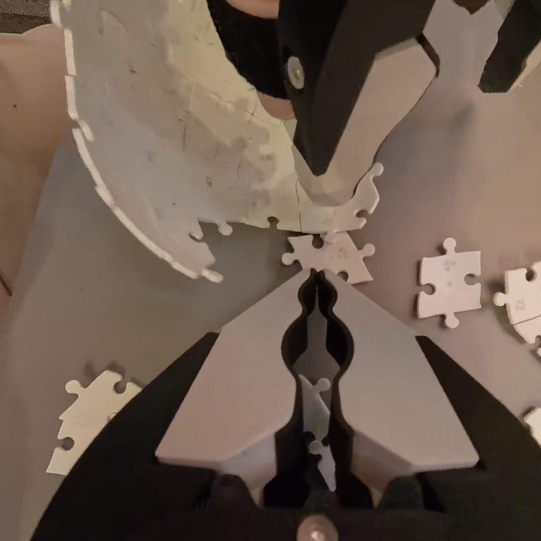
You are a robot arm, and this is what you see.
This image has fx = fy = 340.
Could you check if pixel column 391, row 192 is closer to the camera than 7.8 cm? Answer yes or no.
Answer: No.
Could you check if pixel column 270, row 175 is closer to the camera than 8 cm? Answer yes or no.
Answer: No.
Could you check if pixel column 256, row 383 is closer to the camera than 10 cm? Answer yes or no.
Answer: Yes.
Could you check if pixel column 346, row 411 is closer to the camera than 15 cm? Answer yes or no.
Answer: Yes.
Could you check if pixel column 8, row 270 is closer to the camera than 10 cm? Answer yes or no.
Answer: No.
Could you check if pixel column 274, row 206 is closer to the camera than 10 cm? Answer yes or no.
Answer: No.
